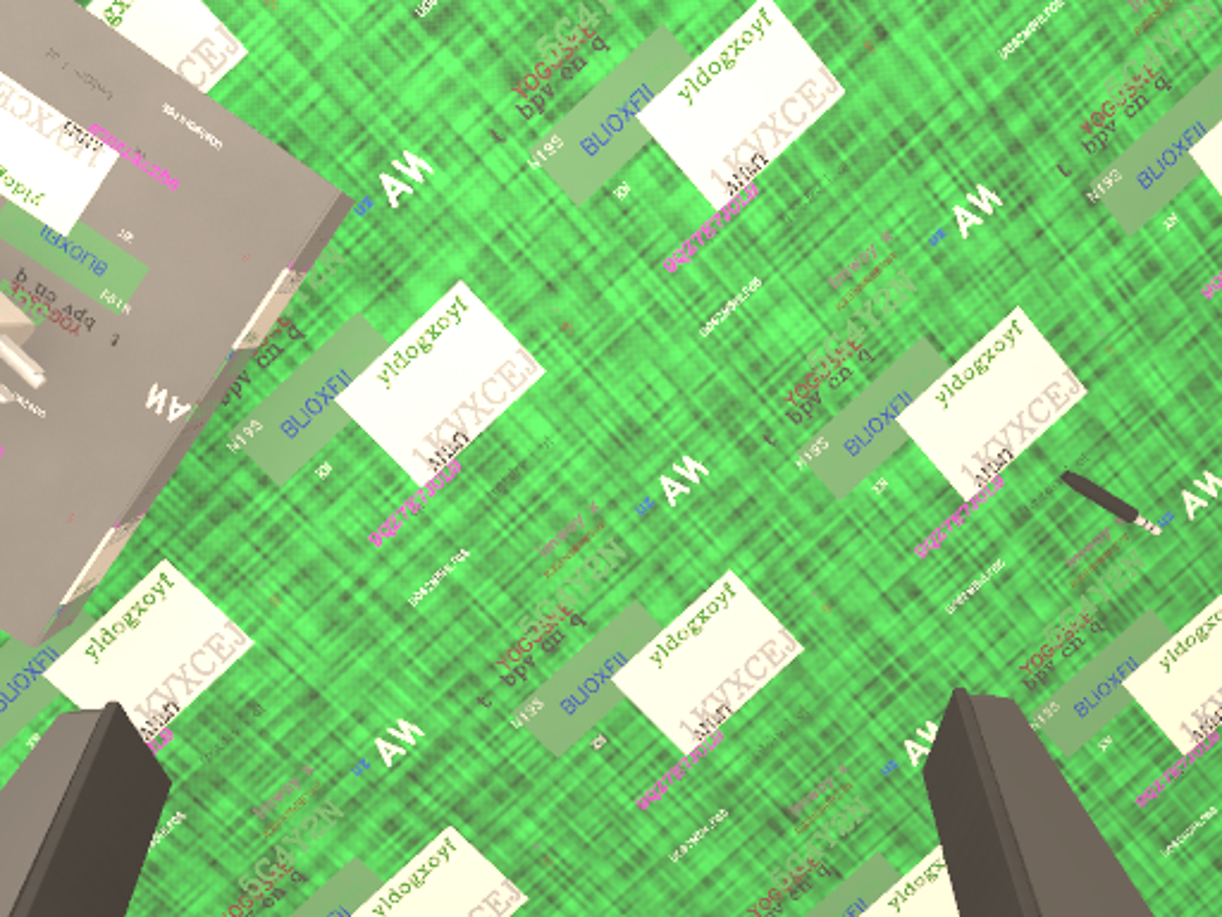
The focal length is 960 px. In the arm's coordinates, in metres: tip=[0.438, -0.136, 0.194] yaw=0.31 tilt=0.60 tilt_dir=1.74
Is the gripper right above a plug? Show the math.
Plug: pixel (1108, 500)
Going straight down, the gripper lands at: (528, 436)
Gap right in the picture ≈ 0.234 m
Gap up in the picture ≈ -0.032 m
Picture right, in the arm's axes = (cos(yaw), sin(yaw)) = (cos(0.31), sin(0.31)) = (0.952, 0.305)
Picture up, in the arm's axes = (-sin(yaw), cos(yaw)) = (-0.305, 0.952)
Move = gap right × picture right + gap up × picture up = 0.234 × (0.952, 0.305) + (-0.032) × (-0.305, 0.952) = (0.233, 0.041) m
Target = tip + move = (0.438, -0.136) + (0.233, 0.041) = (0.671, -0.095) m
Length of the move = √(0.233² + 0.041²) = 0.237 m
Lined up (within 0.02 m)? 0.237 ≥ 0.02, so no
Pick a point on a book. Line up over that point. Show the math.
Book: pixel (122, 287)
Going straight down, the gripper lands at: (528, 436)
Gap right in the picture ≈ -0.136 m
Gap up in the picture ≈ 0.058 m
Picture right, in the arm's axes = (cos(yaw), sin(yaw)) = (cos(0.31), sin(0.31)) = (0.952, 0.305)
Picture up, in the arm's axes = (-sin(yaw), cos(yaw)) = (-0.305, 0.952)
Move = gap right × picture right + gap up × picture up = -0.136 × (0.952, 0.305) + 0.058 × (-0.305, 0.952) = (-0.147, 0.014) m
Target = tip + move = (0.438, -0.136) + (-0.147, 0.014) = (0.291, -0.122) m
Length of the move = √((-0.147)² + 0.014²) = 0.148 m
Already lined up (within 0.02 m)? 0.148 ≥ 0.02, so no
